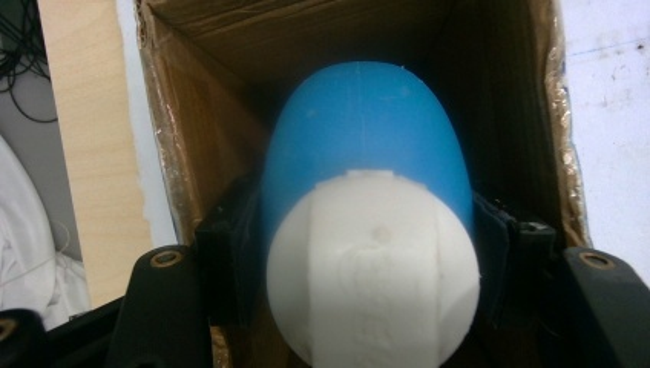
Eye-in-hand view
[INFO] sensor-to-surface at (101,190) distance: 0.279 metres
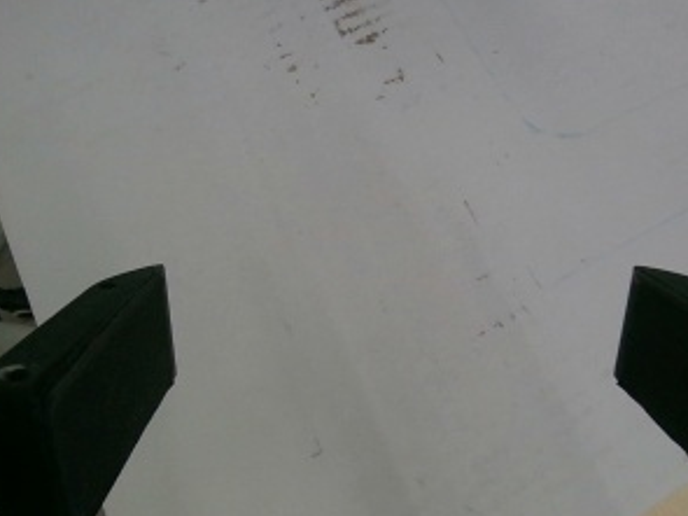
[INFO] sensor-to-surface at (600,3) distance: 0.355 metres
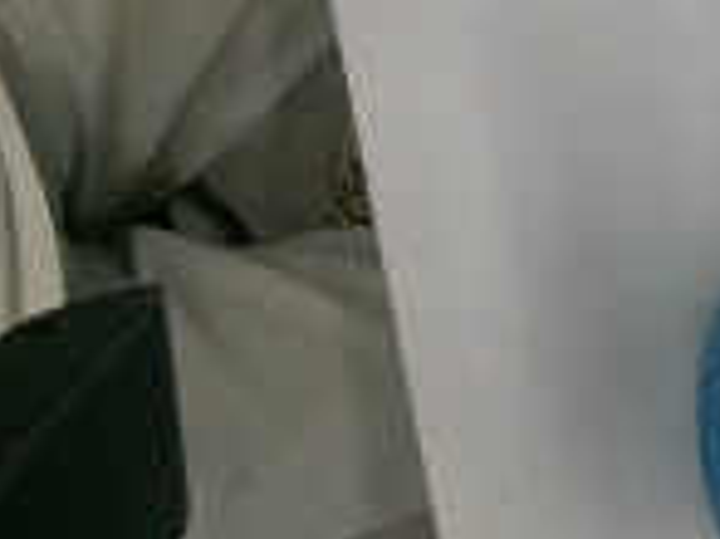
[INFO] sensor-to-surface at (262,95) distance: 0.525 metres
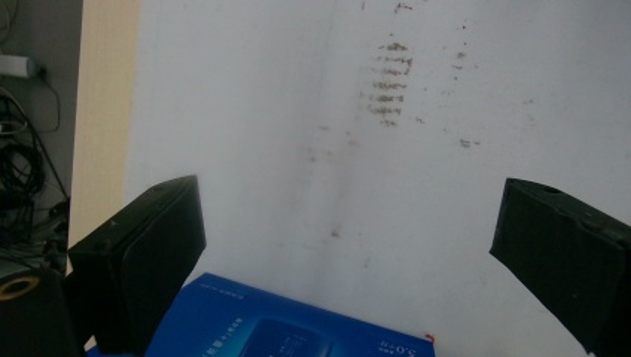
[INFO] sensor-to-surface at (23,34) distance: 1.175 metres
